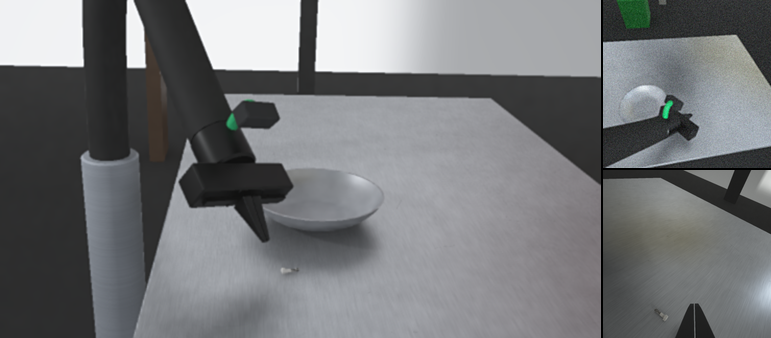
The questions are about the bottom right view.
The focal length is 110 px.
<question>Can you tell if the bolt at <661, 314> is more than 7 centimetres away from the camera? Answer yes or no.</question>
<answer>Yes.</answer>
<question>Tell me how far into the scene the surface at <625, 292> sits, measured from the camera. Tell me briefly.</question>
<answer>Roughly 16.6 centimetres from the viewpoint.</answer>
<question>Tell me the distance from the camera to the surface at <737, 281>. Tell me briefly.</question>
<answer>That's 21.3 centimetres.</answer>
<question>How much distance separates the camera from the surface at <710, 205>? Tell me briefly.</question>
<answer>The surface at <710, 205> sits about 46.8 centimetres away.</answer>
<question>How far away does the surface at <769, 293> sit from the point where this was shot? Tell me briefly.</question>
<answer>The camera is 20.6 centimetres from the surface at <769, 293>.</answer>
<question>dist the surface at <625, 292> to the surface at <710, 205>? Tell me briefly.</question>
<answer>Around 44.1 centimetres.</answer>
